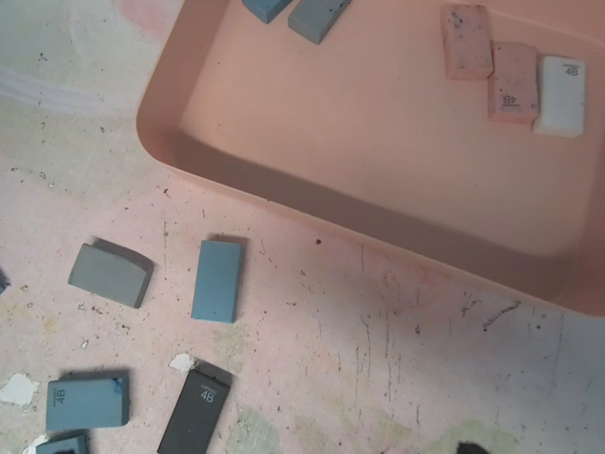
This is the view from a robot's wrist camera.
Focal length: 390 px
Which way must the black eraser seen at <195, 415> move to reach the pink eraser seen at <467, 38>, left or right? right
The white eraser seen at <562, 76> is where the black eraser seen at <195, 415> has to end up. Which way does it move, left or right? right
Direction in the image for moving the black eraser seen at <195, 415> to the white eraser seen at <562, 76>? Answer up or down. up
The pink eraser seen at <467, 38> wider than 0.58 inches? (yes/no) yes
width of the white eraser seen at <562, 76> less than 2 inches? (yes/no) yes
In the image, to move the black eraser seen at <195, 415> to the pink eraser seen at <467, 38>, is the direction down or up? up
